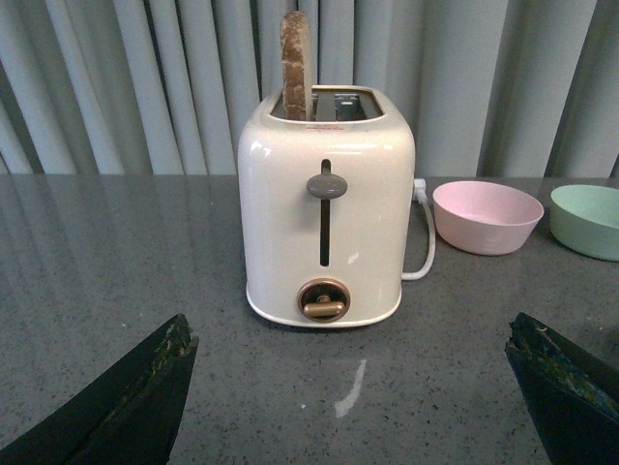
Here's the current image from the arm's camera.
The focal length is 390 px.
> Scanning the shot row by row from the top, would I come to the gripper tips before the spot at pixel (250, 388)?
Yes.
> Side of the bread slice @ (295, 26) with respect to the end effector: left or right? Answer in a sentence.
With respect to the fingers, the bread slice @ (295, 26) is located on the left.
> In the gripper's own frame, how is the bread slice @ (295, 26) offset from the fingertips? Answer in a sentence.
Move the gripper 0.019 m to the left, 0.062 m up and 0.264 m forward.
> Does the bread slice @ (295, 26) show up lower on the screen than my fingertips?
No.
